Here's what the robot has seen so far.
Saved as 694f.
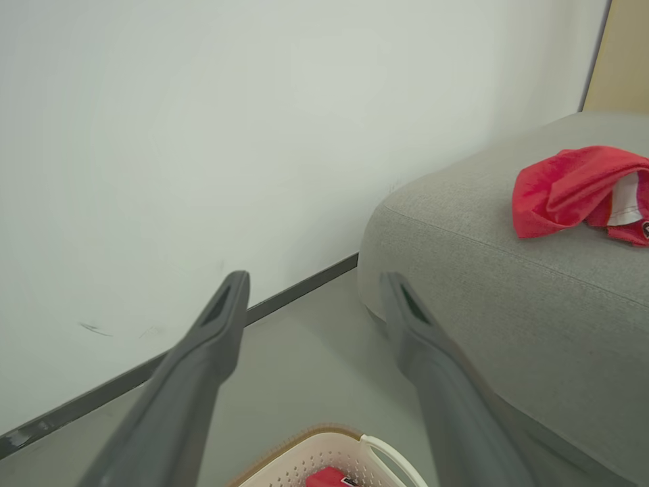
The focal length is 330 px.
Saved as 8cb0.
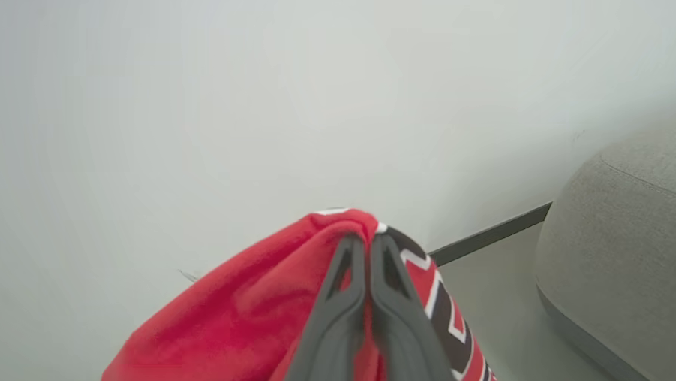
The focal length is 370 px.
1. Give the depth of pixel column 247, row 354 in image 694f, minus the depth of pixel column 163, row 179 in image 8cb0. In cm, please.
26.3 centimeters
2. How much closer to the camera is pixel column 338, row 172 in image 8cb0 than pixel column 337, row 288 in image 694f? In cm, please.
36.3 centimeters
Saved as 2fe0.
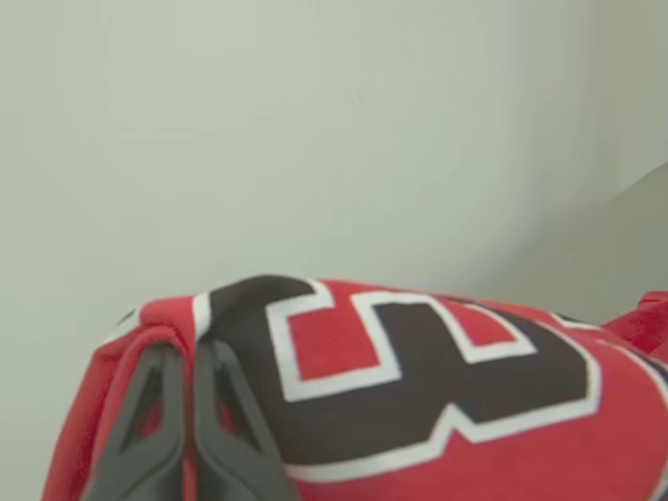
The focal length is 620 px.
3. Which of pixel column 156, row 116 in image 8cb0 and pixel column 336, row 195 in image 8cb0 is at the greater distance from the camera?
pixel column 336, row 195 in image 8cb0
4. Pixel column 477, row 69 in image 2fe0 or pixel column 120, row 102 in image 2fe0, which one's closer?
pixel column 120, row 102 in image 2fe0
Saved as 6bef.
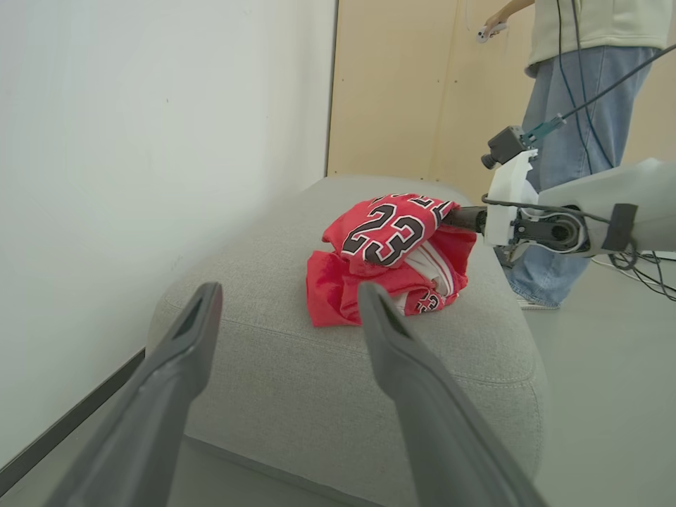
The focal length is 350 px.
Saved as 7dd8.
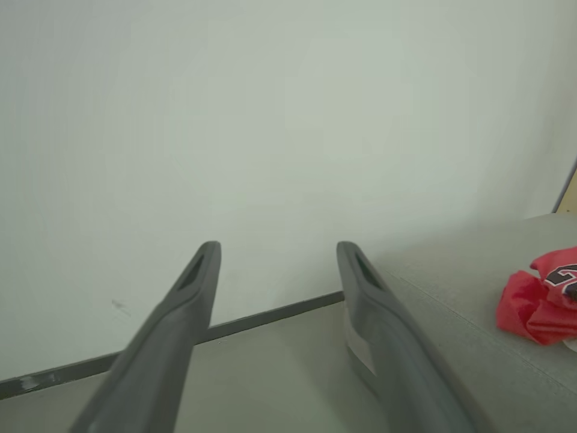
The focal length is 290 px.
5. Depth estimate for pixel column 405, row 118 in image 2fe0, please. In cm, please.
108.0 centimeters
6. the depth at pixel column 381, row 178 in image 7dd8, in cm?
89.7 centimeters
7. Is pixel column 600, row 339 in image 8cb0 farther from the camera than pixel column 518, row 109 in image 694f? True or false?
false
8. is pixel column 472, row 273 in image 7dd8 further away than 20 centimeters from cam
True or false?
true
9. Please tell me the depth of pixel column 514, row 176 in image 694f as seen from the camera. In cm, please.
56.9 centimeters
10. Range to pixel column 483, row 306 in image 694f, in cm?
46.7 centimeters
